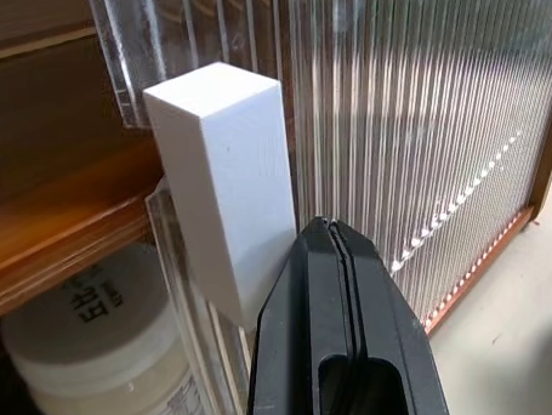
1. Between the surface at <68, 215> and the surface at <364, 140>, which is further from where the shot was taken? Answer in a sentence.
Of the surface at <364, 140> and the surface at <68, 215>, the one sitting further away is the surface at <364, 140>.
2. Which of these two is further from the camera: the surface at <472, 38>, the white block handle? Answer in a sentence.
Between the white block handle and the surface at <472, 38>, the one that lies farther from the camera is the surface at <472, 38>.
3. Report the depth value at the surface at <220, 79>. Measure in inches. Answer in a sentence.
Looking through the camera, the surface at <220, 79> is about 3.3 inches away.
